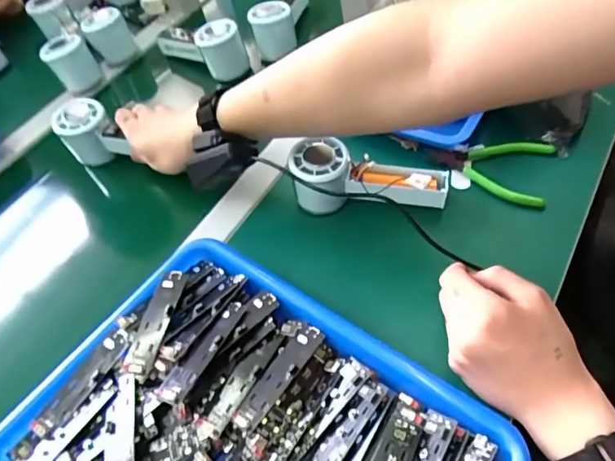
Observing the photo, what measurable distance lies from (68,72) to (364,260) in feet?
1.660

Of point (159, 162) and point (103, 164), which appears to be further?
point (103, 164)

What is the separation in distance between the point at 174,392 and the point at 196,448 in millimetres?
44

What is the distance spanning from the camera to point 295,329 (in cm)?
38.7

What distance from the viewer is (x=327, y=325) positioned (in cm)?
37.6

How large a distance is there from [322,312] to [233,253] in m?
0.106

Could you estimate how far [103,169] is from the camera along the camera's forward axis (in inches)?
23.77

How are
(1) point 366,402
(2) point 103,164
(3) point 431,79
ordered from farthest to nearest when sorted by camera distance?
(2) point 103,164
(1) point 366,402
(3) point 431,79

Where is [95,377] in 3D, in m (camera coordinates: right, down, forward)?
(-0.170, 0.118, 0.389)

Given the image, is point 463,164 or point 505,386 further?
point 463,164

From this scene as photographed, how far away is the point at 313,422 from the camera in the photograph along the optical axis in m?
0.342

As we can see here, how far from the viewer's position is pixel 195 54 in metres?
0.667

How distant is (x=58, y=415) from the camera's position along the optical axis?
15.02 inches

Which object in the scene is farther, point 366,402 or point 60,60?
point 60,60

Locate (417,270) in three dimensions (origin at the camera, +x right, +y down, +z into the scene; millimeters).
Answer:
(103, 38, 429)

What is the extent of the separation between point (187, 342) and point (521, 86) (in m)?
0.303

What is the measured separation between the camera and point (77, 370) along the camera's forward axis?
0.396 meters

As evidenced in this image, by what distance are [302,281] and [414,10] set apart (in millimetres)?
247

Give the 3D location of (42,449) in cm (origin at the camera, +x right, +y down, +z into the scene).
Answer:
(-19.6, 16.3, 36.2)

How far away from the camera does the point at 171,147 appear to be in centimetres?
47.8

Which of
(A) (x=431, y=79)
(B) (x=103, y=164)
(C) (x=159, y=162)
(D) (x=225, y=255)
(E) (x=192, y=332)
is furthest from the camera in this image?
(B) (x=103, y=164)

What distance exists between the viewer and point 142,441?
1.178 feet

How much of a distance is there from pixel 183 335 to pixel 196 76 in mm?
444
